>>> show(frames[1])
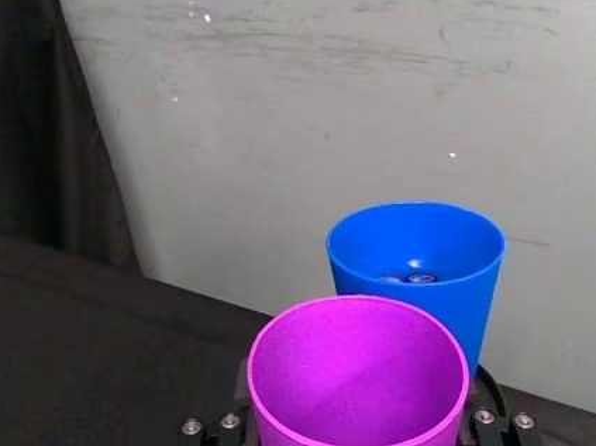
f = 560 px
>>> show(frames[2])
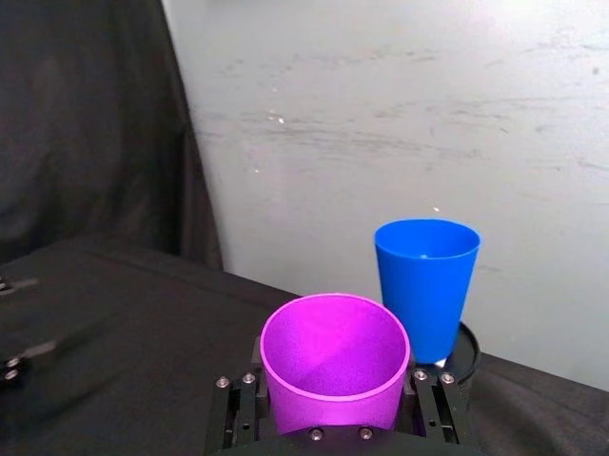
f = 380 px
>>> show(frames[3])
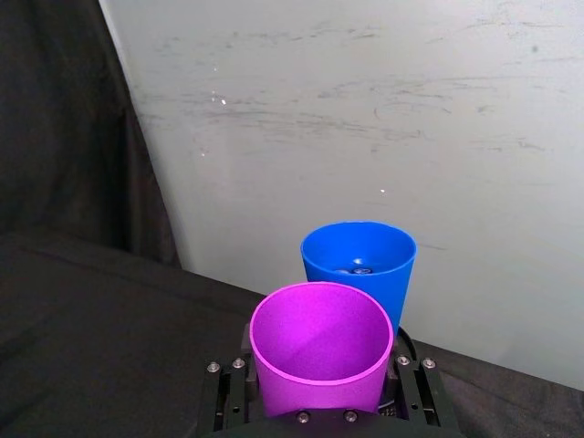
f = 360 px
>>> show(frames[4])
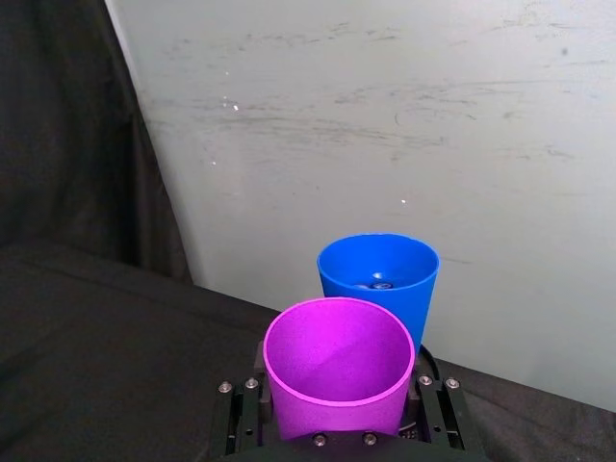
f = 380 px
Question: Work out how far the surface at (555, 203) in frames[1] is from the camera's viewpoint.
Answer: The surface at (555, 203) in frames[1] has a depth from the camera of 554 millimetres.

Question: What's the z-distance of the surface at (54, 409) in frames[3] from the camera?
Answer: The surface at (54, 409) in frames[3] appears at a camera distance of 325 millimetres.

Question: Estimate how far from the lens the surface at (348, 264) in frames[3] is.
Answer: Seen from the camera, the surface at (348, 264) in frames[3] lies at a depth of 233 millimetres.

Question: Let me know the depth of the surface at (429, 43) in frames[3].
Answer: The surface at (429, 43) in frames[3] has a depth from the camera of 469 millimetres.

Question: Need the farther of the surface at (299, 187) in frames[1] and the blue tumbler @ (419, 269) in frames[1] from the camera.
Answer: Of the surface at (299, 187) in frames[1] and the blue tumbler @ (419, 269) in frames[1], the more distant from the viewpoint is the surface at (299, 187) in frames[1].

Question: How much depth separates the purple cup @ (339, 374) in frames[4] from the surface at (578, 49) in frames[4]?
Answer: Behind the purple cup @ (339, 374) in frames[4], at a greater camera distance, sits the surface at (578, 49) in frames[4], by 246 millimetres.

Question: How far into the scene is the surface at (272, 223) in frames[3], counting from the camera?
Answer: The distance between the lens and the surface at (272, 223) in frames[3] is 766 millimetres.

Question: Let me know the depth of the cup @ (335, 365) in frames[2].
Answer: In camera coordinates, the cup @ (335, 365) in frames[2] has a depth of 162 millimetres.

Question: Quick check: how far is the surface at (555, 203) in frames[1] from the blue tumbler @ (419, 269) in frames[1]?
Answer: Going straight from the surface at (555, 203) in frames[1] to the blue tumbler @ (419, 269) in frames[1] covers 385 millimetres.

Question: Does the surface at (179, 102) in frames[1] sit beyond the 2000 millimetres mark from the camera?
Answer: No.

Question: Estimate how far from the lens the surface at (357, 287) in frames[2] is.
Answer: The range from the camera to the surface at (357, 287) in frames[2] is 795 millimetres.

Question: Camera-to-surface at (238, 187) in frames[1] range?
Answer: The surface at (238, 187) in frames[1] has a depth from the camera of 797 millimetres.

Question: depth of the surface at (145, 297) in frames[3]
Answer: From where the picture was taken, the surface at (145, 297) in frames[3] is about 462 millimetres away.

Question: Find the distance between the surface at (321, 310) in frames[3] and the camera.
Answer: The surface at (321, 310) in frames[3] sits 157 millimetres from the camera.

